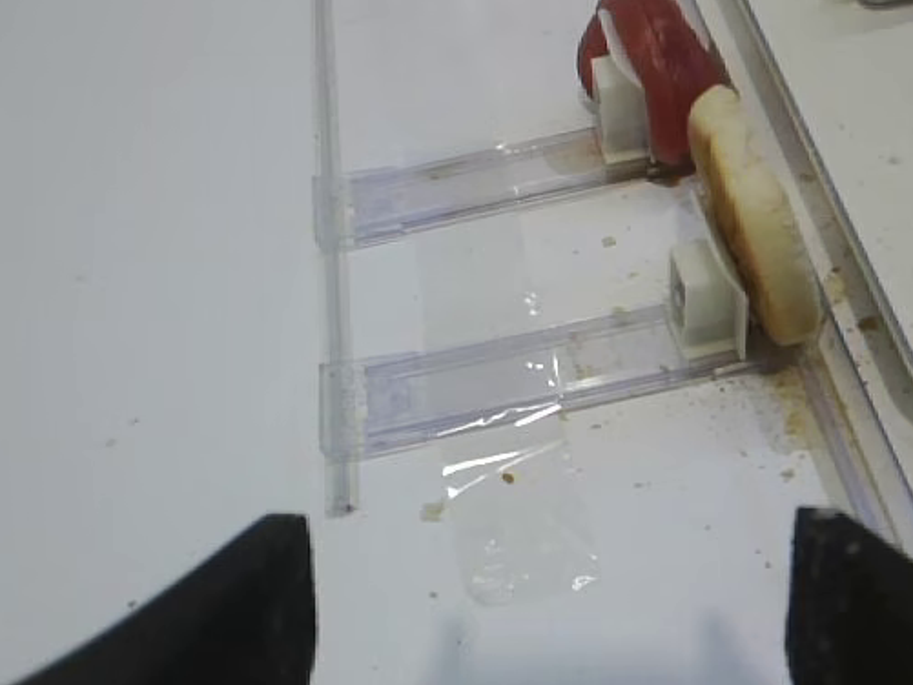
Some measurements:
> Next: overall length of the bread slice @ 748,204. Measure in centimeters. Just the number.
8.0
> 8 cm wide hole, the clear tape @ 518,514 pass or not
Yes
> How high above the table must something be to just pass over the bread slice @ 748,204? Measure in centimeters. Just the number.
9.0
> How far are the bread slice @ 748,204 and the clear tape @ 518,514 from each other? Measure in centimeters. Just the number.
12.6
